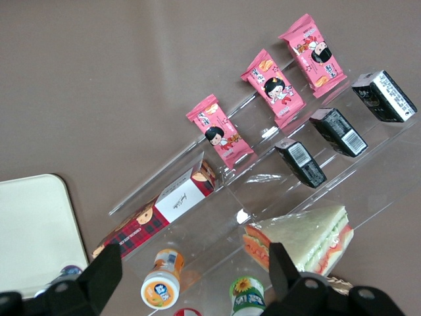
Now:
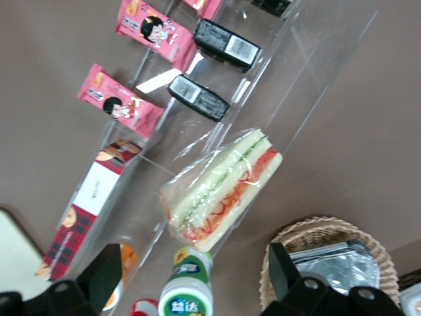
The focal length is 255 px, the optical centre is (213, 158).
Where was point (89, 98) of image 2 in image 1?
[197, 120]
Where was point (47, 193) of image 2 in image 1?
[109, 178]
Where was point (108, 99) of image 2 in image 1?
[212, 127]
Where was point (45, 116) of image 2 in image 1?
[137, 113]
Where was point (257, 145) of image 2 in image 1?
[342, 220]
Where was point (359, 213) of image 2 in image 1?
[368, 285]
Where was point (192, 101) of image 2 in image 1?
[300, 166]
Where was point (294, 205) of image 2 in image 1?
hidden
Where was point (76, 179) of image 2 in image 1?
[141, 176]
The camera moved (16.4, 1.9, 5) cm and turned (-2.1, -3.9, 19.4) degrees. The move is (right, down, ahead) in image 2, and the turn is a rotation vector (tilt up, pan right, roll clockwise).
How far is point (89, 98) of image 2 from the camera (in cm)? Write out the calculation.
Same point in image 1: (197, 120)
Lens distortion: small
Corrected for the turn = (197, 120) rotated by (2.1, 3.9, -19.4) degrees = (201, 115)
Disparity in x = 201 − 89 = 112 px
Pixels from centre = 201 − 213 = -12 px
Depth = (focal length × move right − pixels from centre × move ahead) / disparity = (255 × 16.4 − (-12) × 5) / 112 = (4182 − (-60)) / 112 = 4242 / 112 = 37.9 cm
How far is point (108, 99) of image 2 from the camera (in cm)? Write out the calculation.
Same point in image 1: (212, 127)
Lens distortion: small
Corrected for the turn = (212, 127) rotated by (2.1, 3.9, -19.4) degrees = (217, 117)
Disparity in x = 217 − 108 = 109 px
Pixels from centre = 217 − 213 = 4 px
Depth = (focal length × move right − pixels from centre × move ahead) / disparity = (255 × 16.4 − 4 × 5) / 109 = (4182 − 20) / 109 = 4162 / 109 = 38.2 cm
